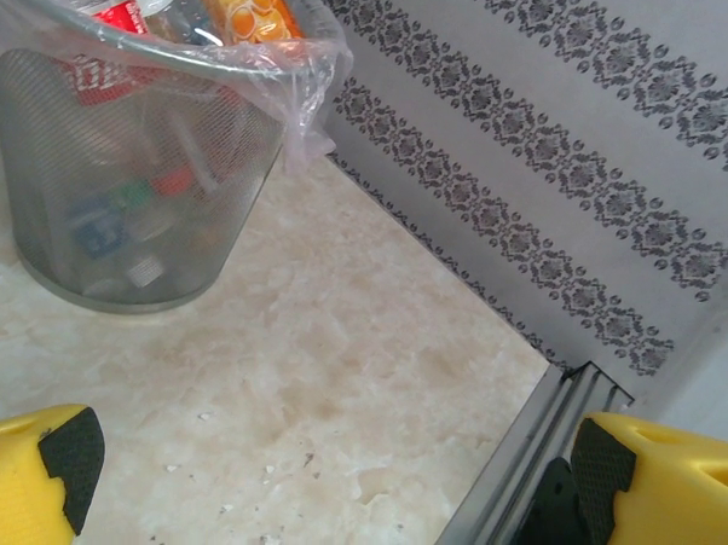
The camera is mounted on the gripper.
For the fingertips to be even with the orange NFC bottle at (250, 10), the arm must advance twelve inches.
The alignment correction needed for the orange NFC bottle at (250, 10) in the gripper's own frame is two inches to the left and three inches up.
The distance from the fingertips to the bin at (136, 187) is twelve inches.
